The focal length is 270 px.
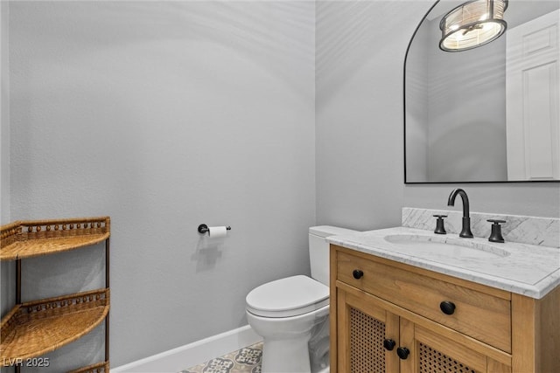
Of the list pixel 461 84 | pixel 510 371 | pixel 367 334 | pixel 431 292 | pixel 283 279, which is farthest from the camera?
pixel 283 279

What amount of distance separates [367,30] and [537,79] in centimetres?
100

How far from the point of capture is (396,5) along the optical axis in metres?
1.58

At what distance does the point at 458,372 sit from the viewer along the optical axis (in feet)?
2.63

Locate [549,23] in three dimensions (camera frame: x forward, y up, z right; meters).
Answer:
(1.07, 0.64, 1.06)

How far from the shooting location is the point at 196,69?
1.67 m

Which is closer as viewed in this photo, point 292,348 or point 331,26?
point 292,348

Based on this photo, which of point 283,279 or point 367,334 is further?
point 283,279

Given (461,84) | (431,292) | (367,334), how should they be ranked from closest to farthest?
1. (431,292)
2. (367,334)
3. (461,84)

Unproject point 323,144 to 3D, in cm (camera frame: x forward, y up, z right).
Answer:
(209, 32, 33)

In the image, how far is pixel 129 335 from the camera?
4.83 feet

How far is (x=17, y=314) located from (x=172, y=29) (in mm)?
1628

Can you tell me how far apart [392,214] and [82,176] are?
5.50ft

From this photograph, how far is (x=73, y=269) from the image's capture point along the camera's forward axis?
53.1 inches

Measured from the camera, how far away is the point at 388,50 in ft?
5.34

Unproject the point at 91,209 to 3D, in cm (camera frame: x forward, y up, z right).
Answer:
(139, -12, -96)

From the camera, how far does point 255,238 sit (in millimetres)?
1890

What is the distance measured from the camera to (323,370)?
1.58 metres

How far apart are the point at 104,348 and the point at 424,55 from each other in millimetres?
2279

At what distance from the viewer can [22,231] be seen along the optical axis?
124 centimetres

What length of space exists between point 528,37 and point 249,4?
154 centimetres

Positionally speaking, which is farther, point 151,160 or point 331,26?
point 331,26

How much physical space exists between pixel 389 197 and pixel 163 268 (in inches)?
54.4
